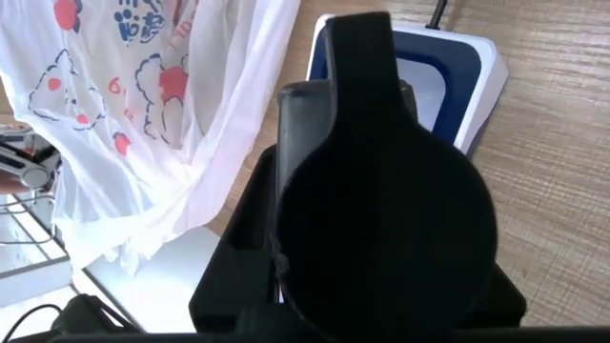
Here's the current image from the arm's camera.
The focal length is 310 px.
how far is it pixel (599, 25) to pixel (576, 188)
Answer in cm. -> 8.5 centimeters
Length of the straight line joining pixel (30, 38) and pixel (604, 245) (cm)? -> 40.6 centimeters
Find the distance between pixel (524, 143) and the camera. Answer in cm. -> 17.8 centimeters
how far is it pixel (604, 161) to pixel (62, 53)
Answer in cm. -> 39.6 centimeters
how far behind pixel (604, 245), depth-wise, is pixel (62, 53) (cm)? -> 10.9 centimeters
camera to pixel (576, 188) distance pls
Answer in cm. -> 16.6 centimeters
